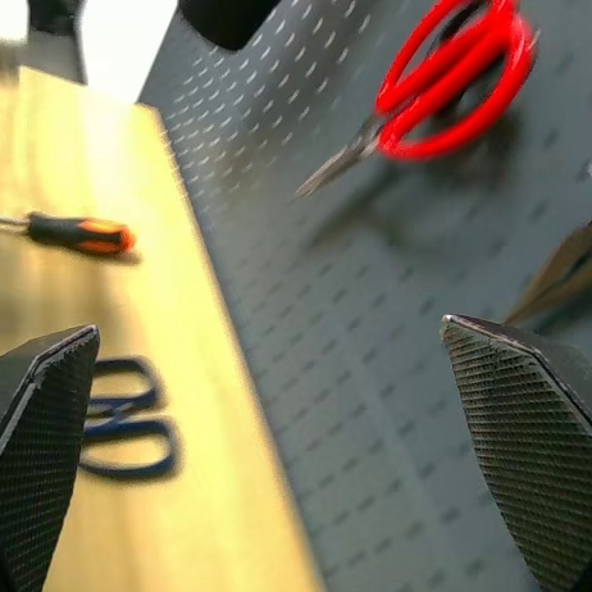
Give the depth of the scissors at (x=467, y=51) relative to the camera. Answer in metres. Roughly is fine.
Estimated at 0.24m.
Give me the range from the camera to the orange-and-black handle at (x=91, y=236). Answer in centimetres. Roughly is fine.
Somewhere near 40cm.
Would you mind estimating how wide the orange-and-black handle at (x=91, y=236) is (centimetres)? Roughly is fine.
About 3cm.
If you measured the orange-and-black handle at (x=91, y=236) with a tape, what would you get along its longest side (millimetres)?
About 84mm.
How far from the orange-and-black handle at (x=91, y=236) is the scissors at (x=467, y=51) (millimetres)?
It comes to 282mm.
